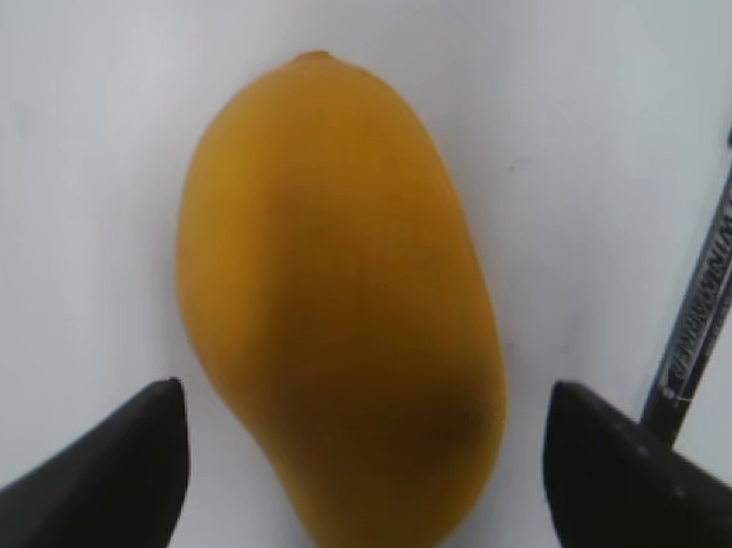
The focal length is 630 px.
3D dist the spot at pixel x=241, y=41 to the mango at x=337, y=282 - 7.2 cm
the spot at pixel x=241, y=41 camera distance - 15.1 cm
closest to lens, the spot at pixel x=311, y=506 or the spot at pixel x=276, y=228 - The spot at pixel x=276, y=228
